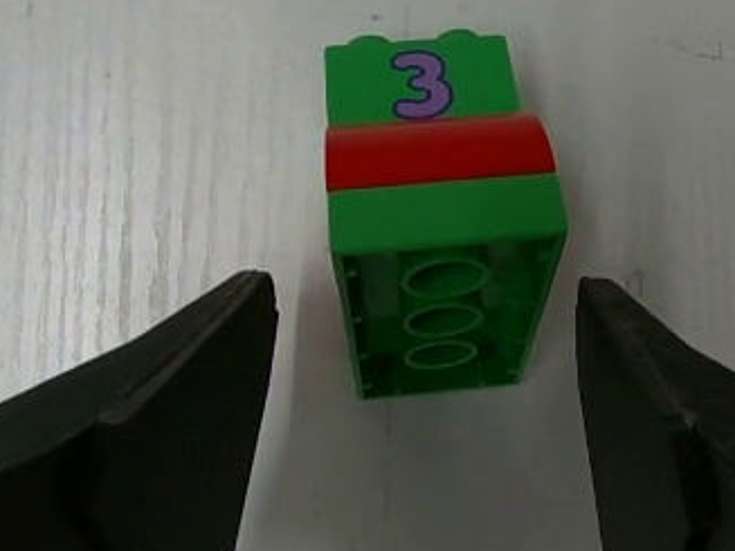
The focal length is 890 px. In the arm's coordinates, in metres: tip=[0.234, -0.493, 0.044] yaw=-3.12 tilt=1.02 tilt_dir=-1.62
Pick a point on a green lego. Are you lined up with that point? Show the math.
Green lego: pixel (457, 75)
Going straight down, the gripper lands at: (421, 296)
Error right in the image ≈ 0.005 m
Error up in the image ≈ 0.034 m
Image right, in the arm's axes = (cos(yaw), sin(yaw)) = (cos(-3.12), sin(-3.12)) = (-1.000, -0.022)
Image up, in the arm's axes = (-sin(yaw), cos(yaw)) = (0.022, -1.000)
Move = error right × image right + error up × image up = 0.005 × (-1.000, -0.022) + 0.034 × (0.022, -1.000) = (-0.004, -0.034) m
Target = tip + move = (0.234, -0.493) + (-0.004, -0.034) = (0.230, -0.527) m
Distance to move = √((-0.004)² + (-0.034)²) = 0.034 m
Lined up (within 0.02 m)? 0.034 ≥ 0.02, so no
